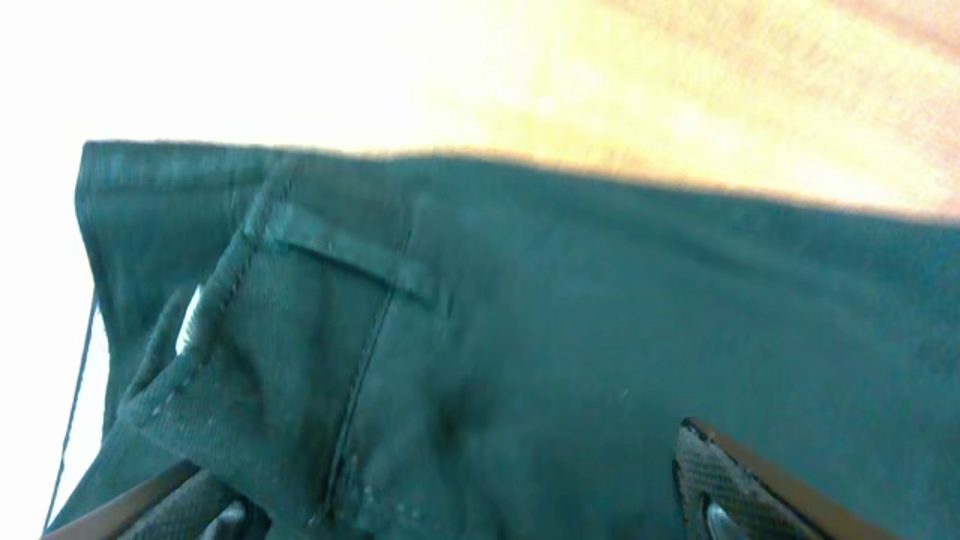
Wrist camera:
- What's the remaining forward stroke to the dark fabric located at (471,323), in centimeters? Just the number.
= 8.7
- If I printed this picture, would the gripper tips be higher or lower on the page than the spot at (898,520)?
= higher
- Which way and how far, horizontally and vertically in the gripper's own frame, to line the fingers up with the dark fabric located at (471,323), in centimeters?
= left 0.3 / down 2.7
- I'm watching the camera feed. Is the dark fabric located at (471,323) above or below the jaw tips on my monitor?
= above
